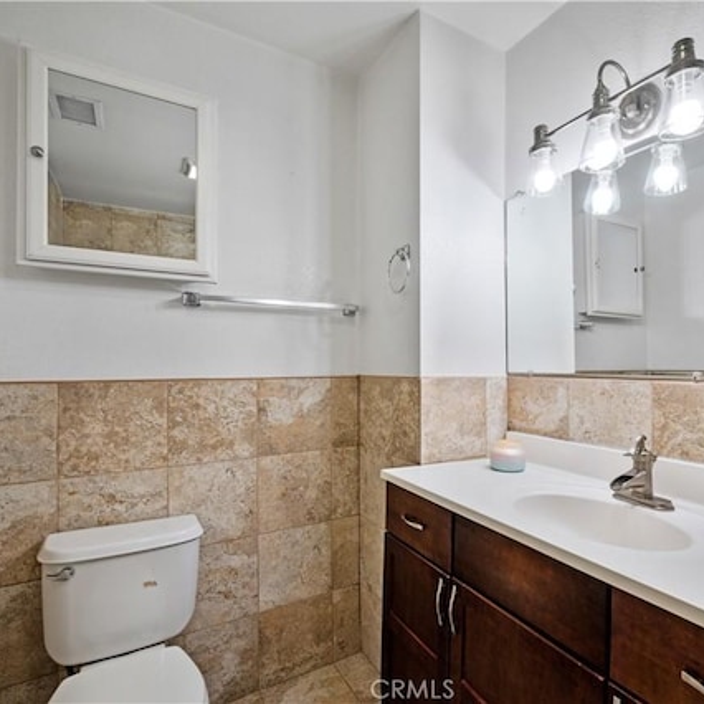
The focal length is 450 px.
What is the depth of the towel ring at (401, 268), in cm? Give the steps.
Edge pixels: (400, 246), (400, 293)
Real size ≈ 17.4 cm
Size in pixels = 293 - 246 = 47 px
Distance from the camera = focal length · real size / size in pixels = 450 · 17.4 / 47 = 166.6 cm
